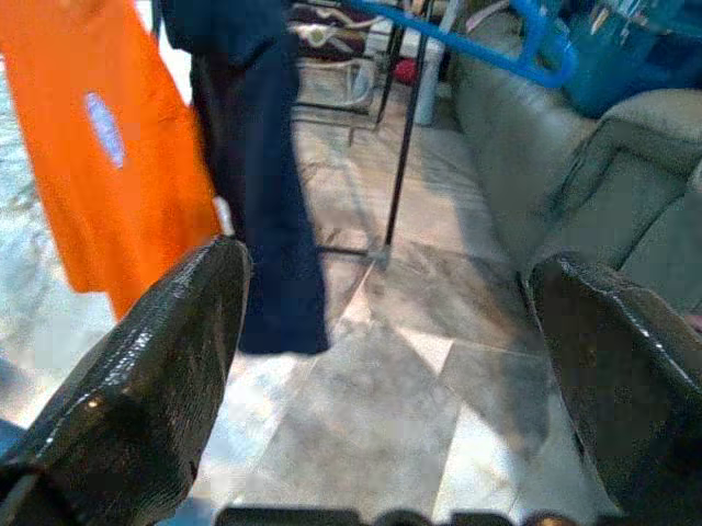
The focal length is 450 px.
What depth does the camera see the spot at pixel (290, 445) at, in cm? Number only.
73.7
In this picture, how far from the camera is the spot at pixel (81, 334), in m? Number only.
0.824
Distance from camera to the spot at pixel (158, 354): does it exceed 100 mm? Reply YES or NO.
NO.
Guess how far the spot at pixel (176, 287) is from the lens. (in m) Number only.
0.071
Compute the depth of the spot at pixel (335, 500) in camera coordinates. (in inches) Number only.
27.1
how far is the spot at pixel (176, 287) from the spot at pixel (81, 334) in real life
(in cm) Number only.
90.3
